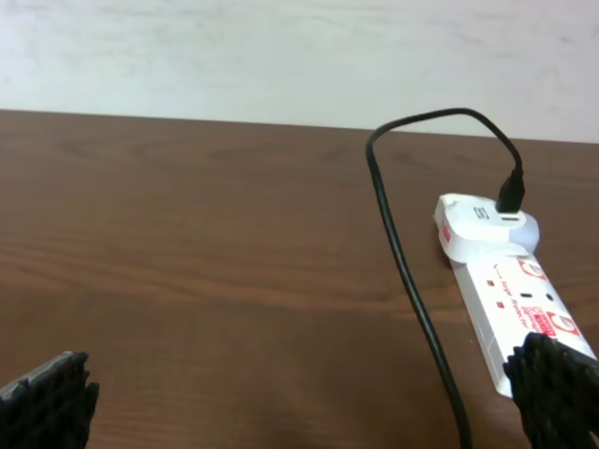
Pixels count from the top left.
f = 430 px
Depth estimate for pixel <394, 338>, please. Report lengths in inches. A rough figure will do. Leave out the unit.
12
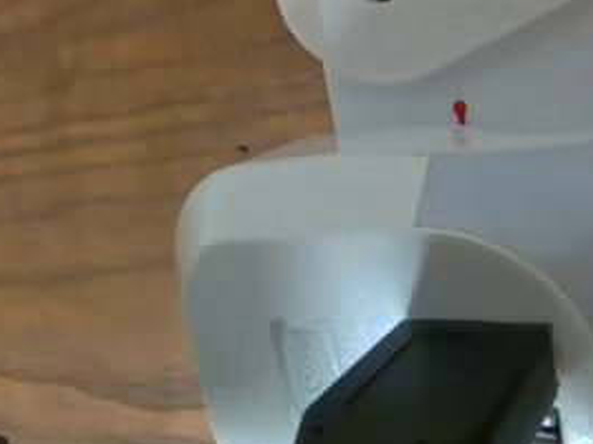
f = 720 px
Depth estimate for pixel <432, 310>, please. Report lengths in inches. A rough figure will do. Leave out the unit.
3
